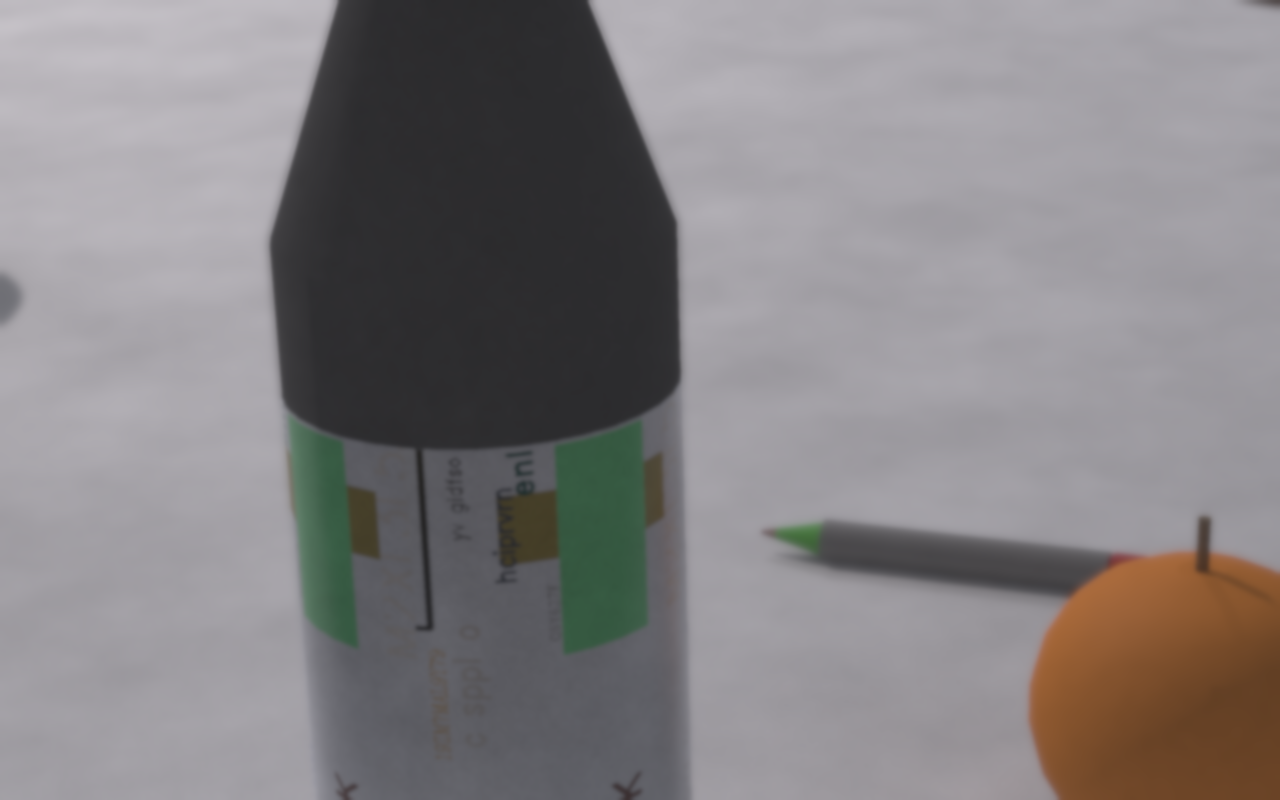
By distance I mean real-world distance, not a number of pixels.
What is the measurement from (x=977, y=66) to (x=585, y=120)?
0.76 meters

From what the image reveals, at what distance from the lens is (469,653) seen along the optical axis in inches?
13.86

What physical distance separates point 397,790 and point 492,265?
0.08m

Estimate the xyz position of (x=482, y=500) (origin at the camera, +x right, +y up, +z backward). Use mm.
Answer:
(-22, -14, -344)

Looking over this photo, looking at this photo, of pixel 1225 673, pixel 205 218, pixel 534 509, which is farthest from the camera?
pixel 205 218

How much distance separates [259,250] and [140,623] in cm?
29.9

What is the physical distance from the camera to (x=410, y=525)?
0.35 metres

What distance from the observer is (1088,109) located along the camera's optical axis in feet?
3.28

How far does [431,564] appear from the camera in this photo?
348 mm

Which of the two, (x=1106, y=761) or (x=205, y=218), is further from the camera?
(x=205, y=218)

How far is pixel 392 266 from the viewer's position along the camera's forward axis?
335 mm

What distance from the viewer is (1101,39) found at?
1.12m

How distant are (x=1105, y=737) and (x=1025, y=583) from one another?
14.1 centimetres

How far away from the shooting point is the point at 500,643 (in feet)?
1.15

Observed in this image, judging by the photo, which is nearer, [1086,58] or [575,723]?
[575,723]

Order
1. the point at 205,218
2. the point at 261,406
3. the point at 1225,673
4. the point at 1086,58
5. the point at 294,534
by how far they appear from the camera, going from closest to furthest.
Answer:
the point at 294,534
the point at 1225,673
the point at 261,406
the point at 205,218
the point at 1086,58

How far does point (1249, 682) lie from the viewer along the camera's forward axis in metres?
0.42

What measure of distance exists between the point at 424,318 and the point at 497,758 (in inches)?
2.66

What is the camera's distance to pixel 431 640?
0.35 metres

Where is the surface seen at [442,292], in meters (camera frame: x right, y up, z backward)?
(-0.027, 0.015, -0.334)

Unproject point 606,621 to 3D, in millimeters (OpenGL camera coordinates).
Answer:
(-5, -32, -357)

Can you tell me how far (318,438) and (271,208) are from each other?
1.819 ft

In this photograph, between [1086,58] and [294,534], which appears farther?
[1086,58]
